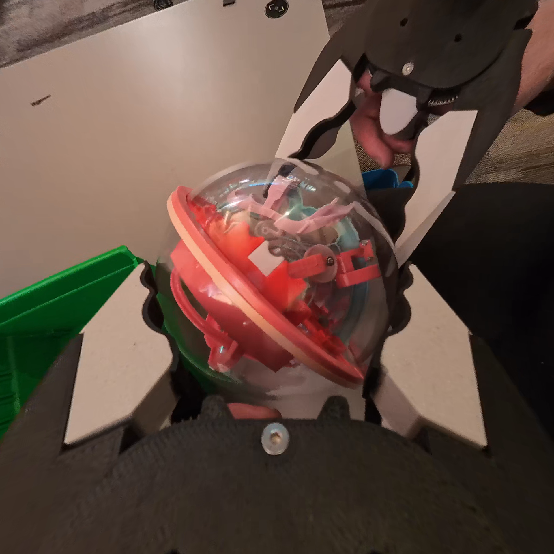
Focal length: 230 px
Out of the spot at (467, 90) and the spot at (88, 27), which is closer in?
Answer: The spot at (467, 90), I think.
Need the camera-distance difference: the spot at (111, 202) minus the spot at (193, 237). Give it in metres.
Answer: It's 0.238 metres deeper.
What depth does the camera see the spot at (142, 136) at? Give it in metres.
Answer: Maybe 0.343 metres.
From the camera's point of view, is the spot at (469, 368) more than 0.03 metres away? Write 1 for yes and 0 for no.
Answer: 1
camera to the spot at (57, 260) distance pls
Give it in metres.
Answer: I'd estimate 0.332 metres.
Estimate the real-world distance between the spot at (57, 260) and the spot at (469, 368). Give it in metres.
Answer: Just about 0.456 metres.
